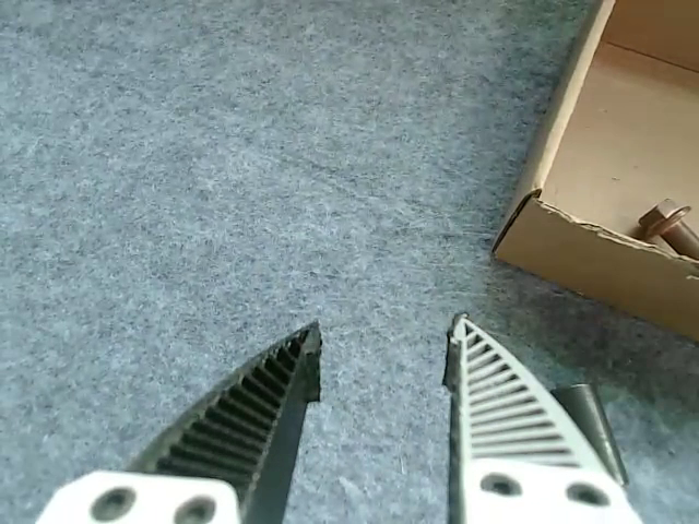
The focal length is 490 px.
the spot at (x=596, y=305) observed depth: 20 cm
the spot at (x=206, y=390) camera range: 19 cm
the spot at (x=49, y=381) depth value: 19 cm
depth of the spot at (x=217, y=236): 22 cm
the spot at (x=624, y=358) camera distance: 19 cm
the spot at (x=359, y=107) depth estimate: 25 cm
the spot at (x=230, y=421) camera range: 9 cm
